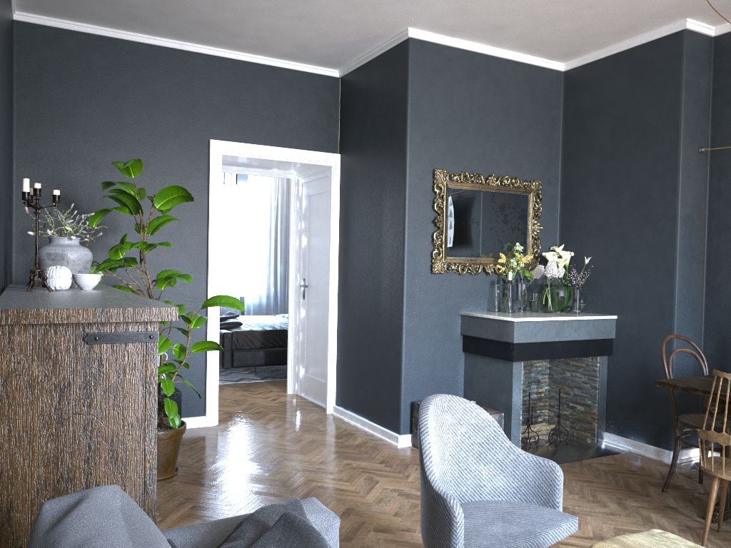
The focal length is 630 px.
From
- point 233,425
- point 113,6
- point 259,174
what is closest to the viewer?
point 113,6

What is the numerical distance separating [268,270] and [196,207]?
5074 mm

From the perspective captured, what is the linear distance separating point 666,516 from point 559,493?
1.41 m

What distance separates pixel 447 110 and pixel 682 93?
5.22ft

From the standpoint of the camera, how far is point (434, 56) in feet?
15.2

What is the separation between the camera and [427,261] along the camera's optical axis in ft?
15.3

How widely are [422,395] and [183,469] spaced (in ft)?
5.72

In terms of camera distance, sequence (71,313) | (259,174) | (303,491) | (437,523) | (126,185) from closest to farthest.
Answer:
1. (71,313)
2. (437,523)
3. (303,491)
4. (126,185)
5. (259,174)

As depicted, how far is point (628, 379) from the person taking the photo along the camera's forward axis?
465cm

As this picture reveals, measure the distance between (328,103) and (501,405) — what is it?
9.59ft

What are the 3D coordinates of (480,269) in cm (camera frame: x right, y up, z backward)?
(88, 11, -485)

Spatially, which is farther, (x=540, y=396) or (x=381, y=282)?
(x=540, y=396)

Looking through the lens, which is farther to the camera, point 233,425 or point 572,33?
point 233,425

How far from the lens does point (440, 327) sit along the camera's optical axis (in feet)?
15.5

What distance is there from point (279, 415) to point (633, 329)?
294 cm

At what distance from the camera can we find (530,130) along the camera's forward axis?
16.7ft

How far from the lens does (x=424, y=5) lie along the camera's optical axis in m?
4.10

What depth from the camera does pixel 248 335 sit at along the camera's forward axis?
7.12 meters

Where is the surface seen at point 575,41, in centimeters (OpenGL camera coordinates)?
(155, 180, -468)

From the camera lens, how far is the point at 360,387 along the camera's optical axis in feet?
16.9

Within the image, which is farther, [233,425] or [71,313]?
[233,425]

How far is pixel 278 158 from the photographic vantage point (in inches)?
208

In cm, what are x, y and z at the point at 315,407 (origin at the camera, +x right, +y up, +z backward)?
(-46, -113, -579)
